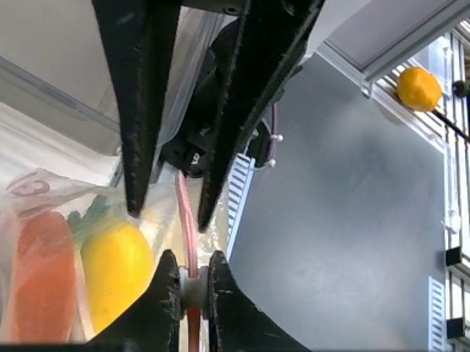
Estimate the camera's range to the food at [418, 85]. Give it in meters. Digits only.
0.840
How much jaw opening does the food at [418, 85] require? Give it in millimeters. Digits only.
79
